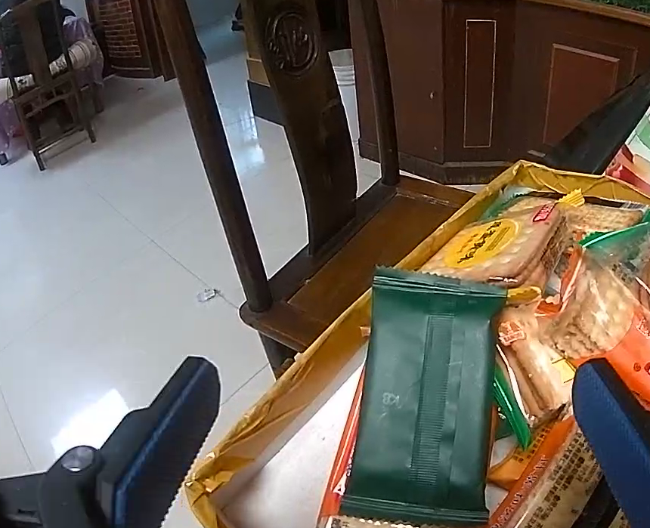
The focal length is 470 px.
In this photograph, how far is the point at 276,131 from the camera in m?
2.248

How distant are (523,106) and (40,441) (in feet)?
6.088

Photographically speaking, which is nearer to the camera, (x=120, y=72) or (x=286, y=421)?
(x=286, y=421)

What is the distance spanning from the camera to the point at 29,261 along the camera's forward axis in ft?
5.671

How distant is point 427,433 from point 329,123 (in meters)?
0.567

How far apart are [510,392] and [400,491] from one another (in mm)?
53

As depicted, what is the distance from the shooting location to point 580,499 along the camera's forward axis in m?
0.121

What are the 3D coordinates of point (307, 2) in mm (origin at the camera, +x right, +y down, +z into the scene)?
(-34, -361, 577)

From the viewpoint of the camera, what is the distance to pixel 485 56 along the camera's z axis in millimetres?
1347

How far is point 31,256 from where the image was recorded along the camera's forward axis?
68.96 inches

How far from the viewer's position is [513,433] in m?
0.153

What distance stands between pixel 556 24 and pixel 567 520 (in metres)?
1.464

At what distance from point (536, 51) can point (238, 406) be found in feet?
4.481

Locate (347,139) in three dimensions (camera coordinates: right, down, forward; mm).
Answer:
(31, -188, 686)

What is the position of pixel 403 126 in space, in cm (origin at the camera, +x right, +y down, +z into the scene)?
(28.6, -51.0, 165.6)

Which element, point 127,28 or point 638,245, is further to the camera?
point 127,28

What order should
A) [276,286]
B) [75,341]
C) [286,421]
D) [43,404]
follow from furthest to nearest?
[75,341], [43,404], [276,286], [286,421]

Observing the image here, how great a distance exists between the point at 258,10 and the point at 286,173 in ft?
4.619

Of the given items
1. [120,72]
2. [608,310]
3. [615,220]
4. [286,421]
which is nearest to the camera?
[608,310]

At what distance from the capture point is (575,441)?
5.11 inches

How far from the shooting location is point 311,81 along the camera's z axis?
24.11 inches

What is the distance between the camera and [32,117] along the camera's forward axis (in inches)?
95.18

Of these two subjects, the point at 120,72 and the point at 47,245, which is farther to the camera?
the point at 120,72
